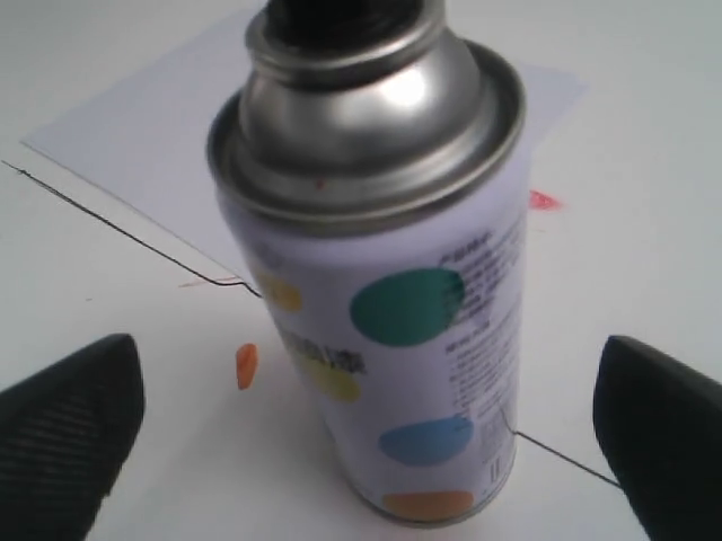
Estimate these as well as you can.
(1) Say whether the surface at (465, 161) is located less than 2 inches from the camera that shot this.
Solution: no
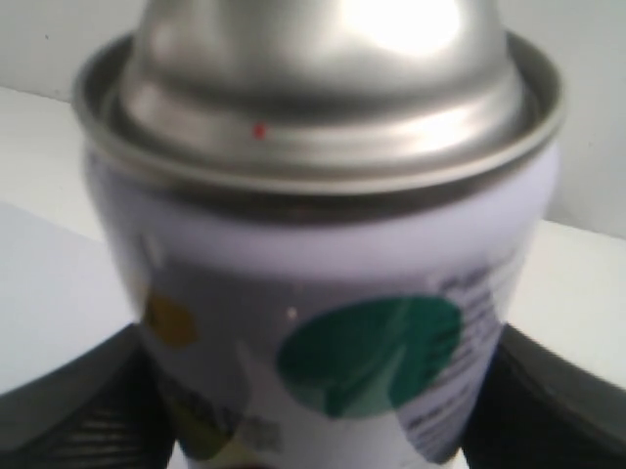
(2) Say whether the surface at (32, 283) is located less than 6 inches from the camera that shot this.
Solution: no
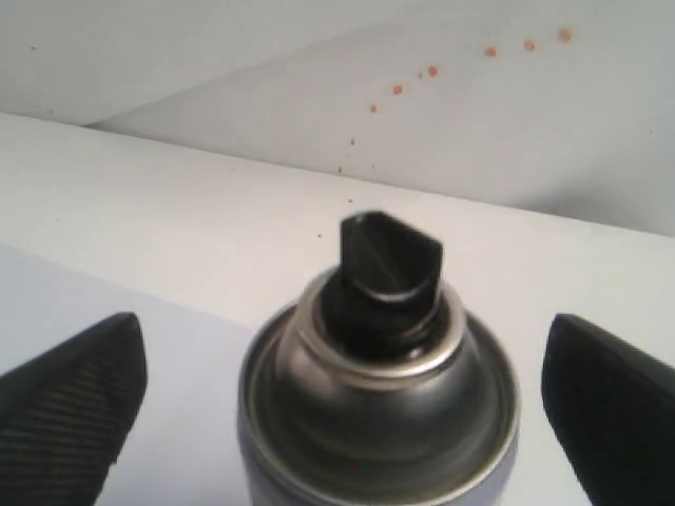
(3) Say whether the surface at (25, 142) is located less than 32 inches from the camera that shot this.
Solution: yes
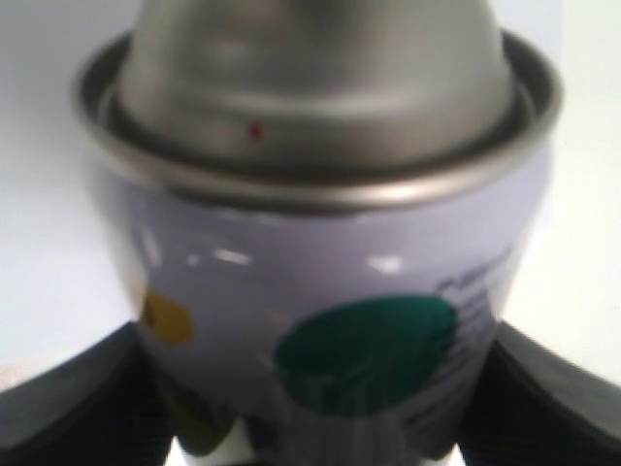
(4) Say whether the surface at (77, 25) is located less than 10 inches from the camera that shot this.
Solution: yes
